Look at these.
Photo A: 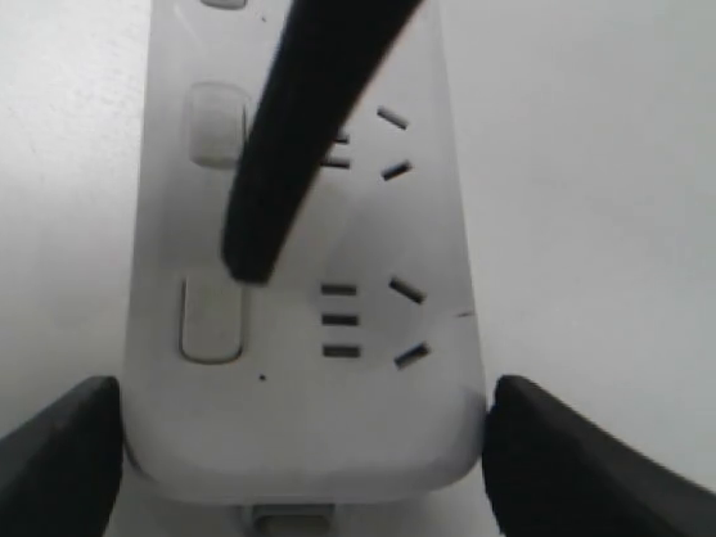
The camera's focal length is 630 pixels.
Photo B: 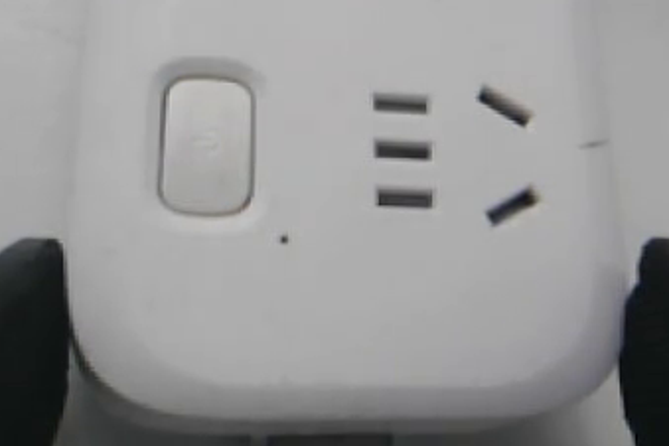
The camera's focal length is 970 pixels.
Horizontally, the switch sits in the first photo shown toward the left.
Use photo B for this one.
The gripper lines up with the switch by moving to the left.
